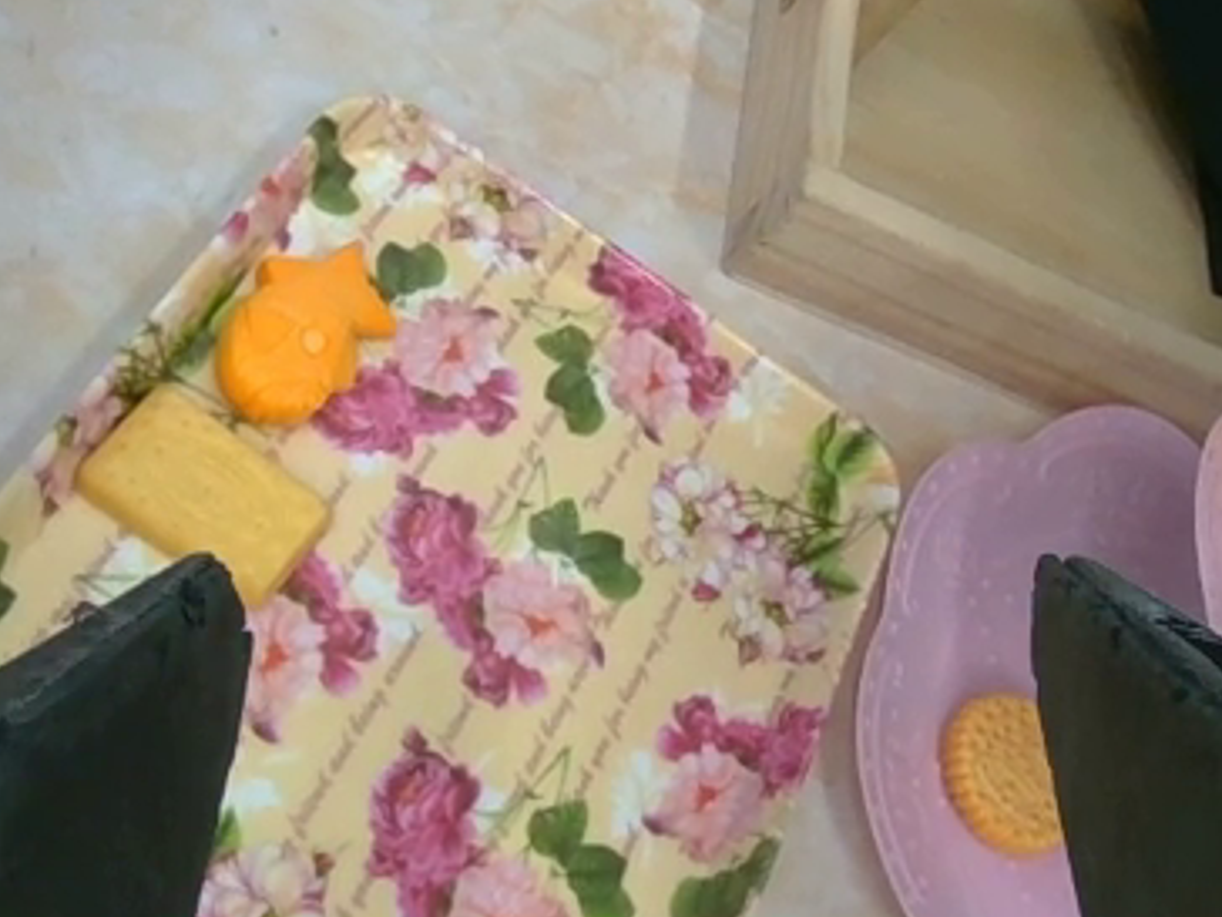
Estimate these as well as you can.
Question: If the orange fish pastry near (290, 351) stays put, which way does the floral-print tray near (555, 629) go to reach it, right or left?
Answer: left

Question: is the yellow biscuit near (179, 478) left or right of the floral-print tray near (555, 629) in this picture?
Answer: left

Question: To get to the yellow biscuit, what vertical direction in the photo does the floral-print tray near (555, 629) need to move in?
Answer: up

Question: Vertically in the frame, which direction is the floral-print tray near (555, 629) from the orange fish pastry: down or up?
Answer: down

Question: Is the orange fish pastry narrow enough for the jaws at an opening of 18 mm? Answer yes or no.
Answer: no

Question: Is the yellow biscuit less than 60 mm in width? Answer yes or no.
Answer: yes

